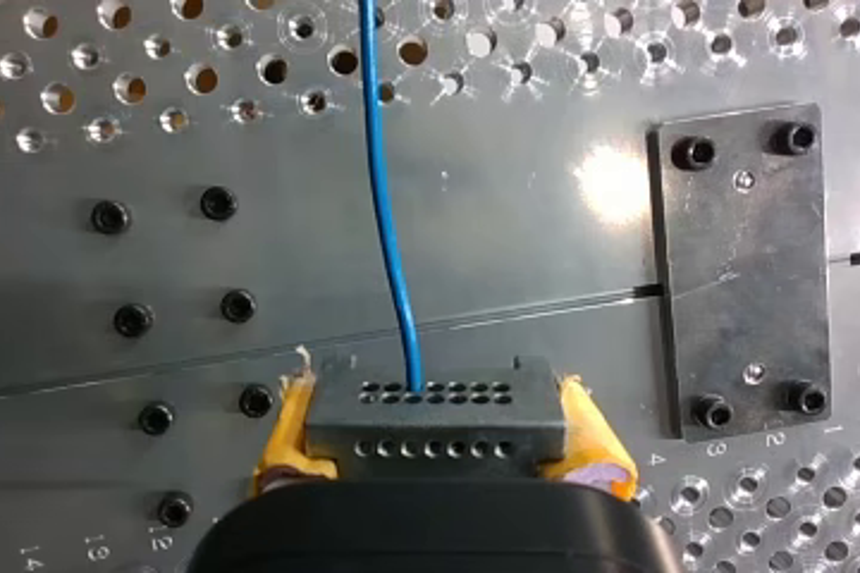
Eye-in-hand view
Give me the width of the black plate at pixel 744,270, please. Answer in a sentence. I'd put it at 2.0 in.
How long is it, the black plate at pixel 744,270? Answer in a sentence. I make the black plate at pixel 744,270 about 3.9 in.
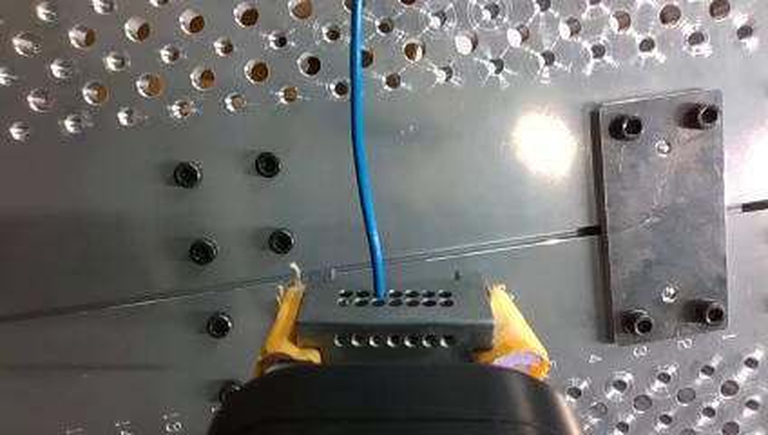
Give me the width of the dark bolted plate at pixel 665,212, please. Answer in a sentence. I'd put it at 2.0 in.
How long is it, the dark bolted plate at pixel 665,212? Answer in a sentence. I make the dark bolted plate at pixel 665,212 about 3.9 in.
